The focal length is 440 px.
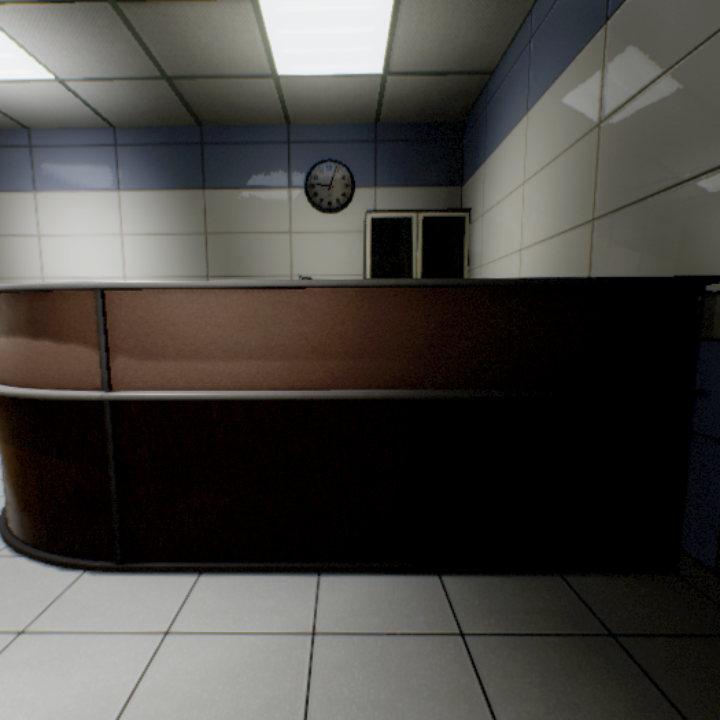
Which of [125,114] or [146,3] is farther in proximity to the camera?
[125,114]

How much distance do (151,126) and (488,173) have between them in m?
3.78

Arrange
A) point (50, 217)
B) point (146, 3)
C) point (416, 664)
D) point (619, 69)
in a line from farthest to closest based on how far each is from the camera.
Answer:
point (50, 217)
point (146, 3)
point (619, 69)
point (416, 664)

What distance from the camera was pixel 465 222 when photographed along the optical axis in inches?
188

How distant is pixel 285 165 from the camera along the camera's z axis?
517 centimetres

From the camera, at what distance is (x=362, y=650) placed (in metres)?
1.36

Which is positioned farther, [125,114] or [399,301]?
[125,114]

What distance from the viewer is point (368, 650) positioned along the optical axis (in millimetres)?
1364

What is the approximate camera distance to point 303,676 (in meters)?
1.25

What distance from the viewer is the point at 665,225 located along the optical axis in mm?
2008

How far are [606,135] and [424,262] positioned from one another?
241cm

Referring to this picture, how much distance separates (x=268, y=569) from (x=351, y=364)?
3.03 ft

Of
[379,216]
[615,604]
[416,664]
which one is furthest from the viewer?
[379,216]

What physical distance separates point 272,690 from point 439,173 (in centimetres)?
522

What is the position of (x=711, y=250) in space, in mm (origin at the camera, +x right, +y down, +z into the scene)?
(1321, -410, 1766)

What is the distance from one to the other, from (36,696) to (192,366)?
111 centimetres

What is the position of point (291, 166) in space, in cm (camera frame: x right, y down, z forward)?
(-82, -223, 517)

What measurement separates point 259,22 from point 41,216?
3.54 m

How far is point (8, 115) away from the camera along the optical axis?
4698 millimetres

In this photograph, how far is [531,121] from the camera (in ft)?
11.2

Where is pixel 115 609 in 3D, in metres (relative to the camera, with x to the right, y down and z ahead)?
(-0.90, 0.92, 1.52)

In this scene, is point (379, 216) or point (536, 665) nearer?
point (536, 665)

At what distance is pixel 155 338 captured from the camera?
1697mm
